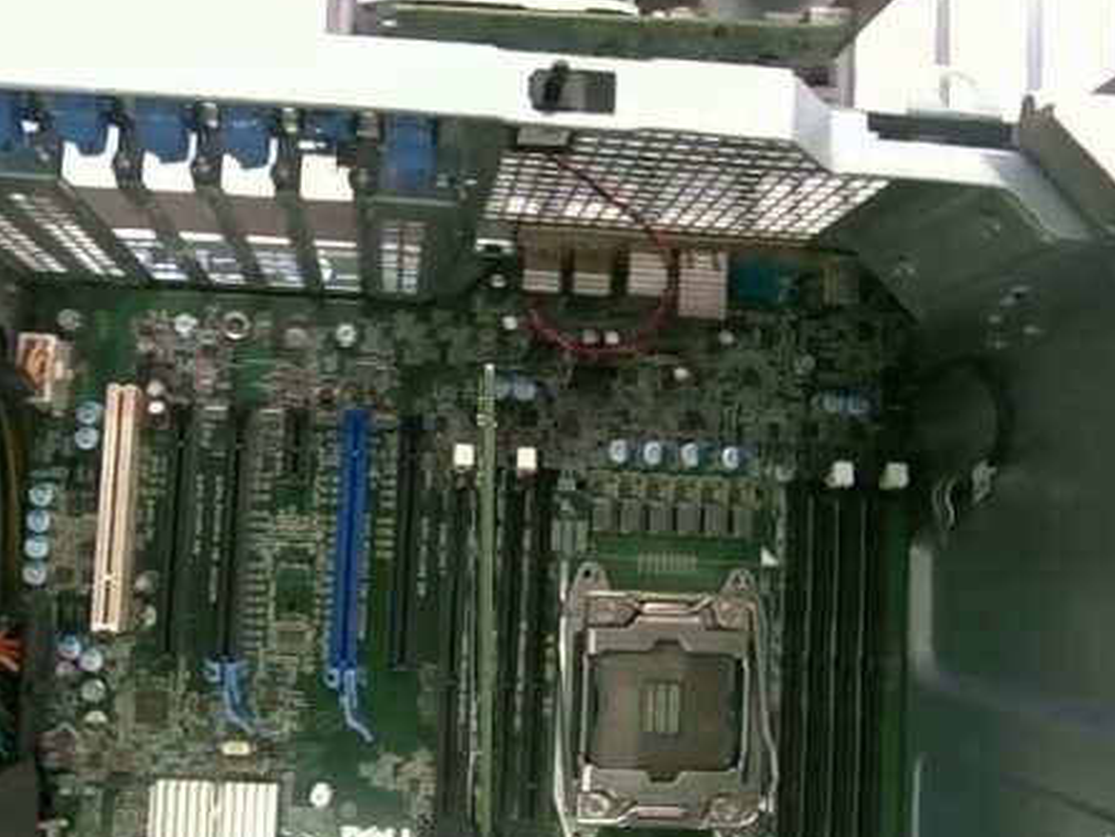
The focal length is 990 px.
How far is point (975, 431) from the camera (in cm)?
32.9
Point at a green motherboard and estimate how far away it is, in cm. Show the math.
Pixel: (345, 506)
Endpoints: (58, 643), (899, 618)
Apparent span = √((899 - 58)² + (643 - 618)²) = 841 px
True span ≈ 30.3 cm
Depth = focal length · true span / apparent span = 990 · 30.3 / 841 = 35.7 cm
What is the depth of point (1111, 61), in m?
0.408
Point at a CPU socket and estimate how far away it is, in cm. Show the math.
Pixel: (664, 735)
Endpoints: (664, 594), (664, 828)
Apparent span = 828 - 594 = 234 px
True span ≈ 8.3 cm
Depth = focal length · true span / apparent span = 990 · 8.3 / 234 = 35.1 cm
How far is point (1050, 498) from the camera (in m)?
0.291
